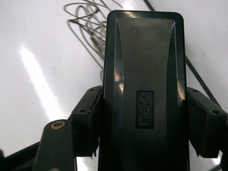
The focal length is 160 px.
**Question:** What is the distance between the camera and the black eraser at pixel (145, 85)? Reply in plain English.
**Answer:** It's about 79 mm away.

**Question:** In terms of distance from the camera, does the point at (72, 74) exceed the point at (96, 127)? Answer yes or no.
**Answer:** Yes.

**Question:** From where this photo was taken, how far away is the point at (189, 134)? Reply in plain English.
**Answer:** 75 mm or so.

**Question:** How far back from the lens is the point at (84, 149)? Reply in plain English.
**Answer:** Depth: 67 mm.

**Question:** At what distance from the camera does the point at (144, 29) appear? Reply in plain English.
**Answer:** The camera is 83 mm from the point at (144, 29).

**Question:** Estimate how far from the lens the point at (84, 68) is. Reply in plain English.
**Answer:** About 124 mm.

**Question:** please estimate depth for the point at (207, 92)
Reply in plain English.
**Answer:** Approximately 114 mm.

